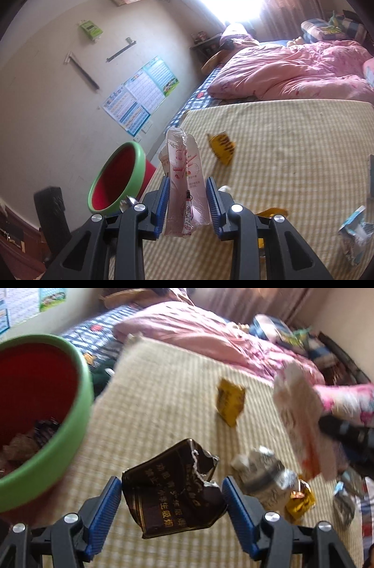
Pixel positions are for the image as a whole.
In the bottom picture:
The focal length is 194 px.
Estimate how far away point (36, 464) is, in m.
0.114
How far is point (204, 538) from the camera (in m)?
0.165
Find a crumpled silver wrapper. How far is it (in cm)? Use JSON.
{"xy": [262, 475], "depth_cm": 18.7}
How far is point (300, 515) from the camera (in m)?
0.184
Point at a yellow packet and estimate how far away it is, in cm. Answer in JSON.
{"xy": [230, 403], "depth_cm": 25.8}
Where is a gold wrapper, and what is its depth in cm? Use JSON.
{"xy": [299, 500], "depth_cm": 19.2}
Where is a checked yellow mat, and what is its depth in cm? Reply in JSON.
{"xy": [167, 384], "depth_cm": 28.7}
